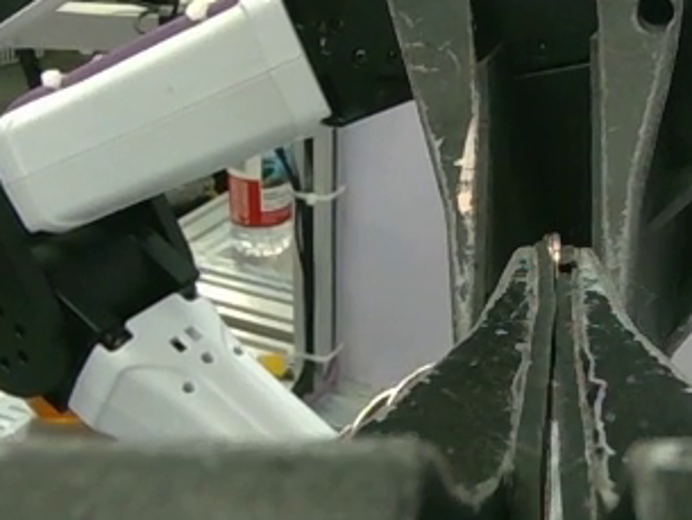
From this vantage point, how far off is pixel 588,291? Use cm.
The camera is 11.7 cm from pixel 588,291.
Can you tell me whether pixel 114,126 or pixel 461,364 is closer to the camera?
Pixel 461,364 is nearer.
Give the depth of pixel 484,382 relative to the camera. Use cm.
9.3 cm from the camera.
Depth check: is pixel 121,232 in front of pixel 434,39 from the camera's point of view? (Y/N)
N.
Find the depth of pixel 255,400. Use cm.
Looks like 48.2 cm.
